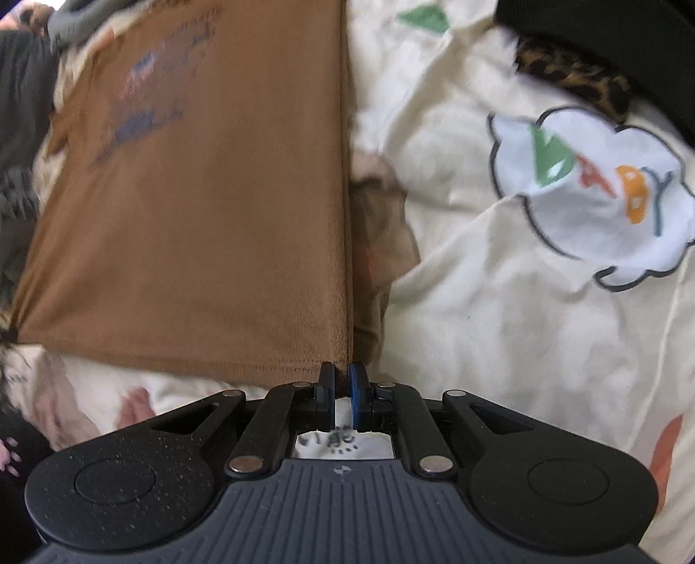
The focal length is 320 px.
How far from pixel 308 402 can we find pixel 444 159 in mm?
153

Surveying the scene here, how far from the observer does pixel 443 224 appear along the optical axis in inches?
7.29

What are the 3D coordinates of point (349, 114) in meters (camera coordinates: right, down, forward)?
(0.003, -0.129, 0.206)

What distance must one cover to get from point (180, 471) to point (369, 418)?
58 millimetres

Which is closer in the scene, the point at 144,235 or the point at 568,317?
the point at 568,317

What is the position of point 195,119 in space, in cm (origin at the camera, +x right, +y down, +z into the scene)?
(-12.6, -14.7, 22.1)

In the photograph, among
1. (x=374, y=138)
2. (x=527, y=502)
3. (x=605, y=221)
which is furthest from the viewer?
(x=374, y=138)

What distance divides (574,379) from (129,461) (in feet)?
0.660

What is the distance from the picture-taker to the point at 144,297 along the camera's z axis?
0.201 metres

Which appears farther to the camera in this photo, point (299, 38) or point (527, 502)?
point (299, 38)

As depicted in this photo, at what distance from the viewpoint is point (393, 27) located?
0.206 metres

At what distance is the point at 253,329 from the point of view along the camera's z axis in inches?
6.75

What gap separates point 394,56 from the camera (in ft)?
0.666

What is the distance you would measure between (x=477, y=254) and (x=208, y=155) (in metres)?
0.194

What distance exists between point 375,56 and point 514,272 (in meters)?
0.198

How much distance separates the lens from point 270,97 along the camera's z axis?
0.664ft

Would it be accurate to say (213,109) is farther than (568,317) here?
Yes

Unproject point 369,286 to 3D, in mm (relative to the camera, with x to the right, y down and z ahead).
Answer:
(15, -5, 194)

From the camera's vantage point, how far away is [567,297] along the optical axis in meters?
0.150

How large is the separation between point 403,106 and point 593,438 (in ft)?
0.774

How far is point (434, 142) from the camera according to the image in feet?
0.565

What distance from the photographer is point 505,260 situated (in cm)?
16.6

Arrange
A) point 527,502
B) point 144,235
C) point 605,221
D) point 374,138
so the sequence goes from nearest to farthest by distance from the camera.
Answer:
point 527,502, point 605,221, point 374,138, point 144,235
